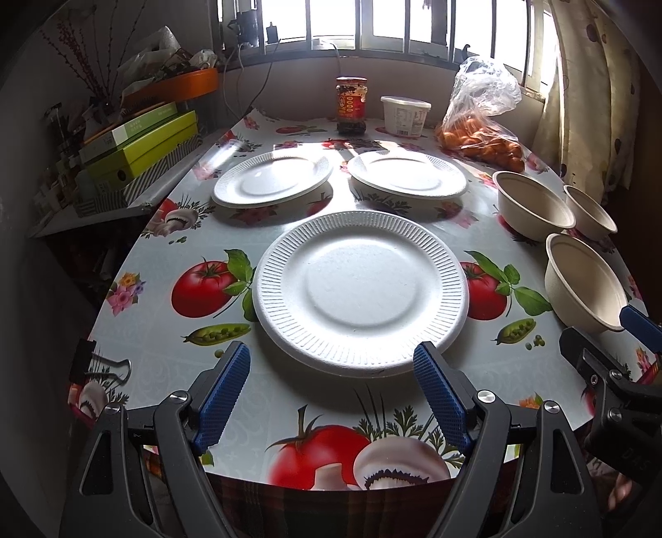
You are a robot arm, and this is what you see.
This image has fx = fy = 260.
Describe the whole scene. A table with a patterned cover stands beside a barred window, with daylight coming in from behind. White plates are laid out on it, with pale bowls to the right and a few food containers towards the back. Black gripper jaws with blue pads reach in from the front.
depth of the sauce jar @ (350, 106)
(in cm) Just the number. 45
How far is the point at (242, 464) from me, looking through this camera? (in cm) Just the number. 11
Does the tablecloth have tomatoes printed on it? Yes, red tomatoes are printed on the tablecloth.
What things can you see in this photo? There are plates, bowls, a jar, a lidded tub, a clear plastic bag of orange items, stacked boxes, a curtain, a binder clip and black gripper jaws with blue pads.
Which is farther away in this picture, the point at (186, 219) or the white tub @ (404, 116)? white tub @ (404, 116)
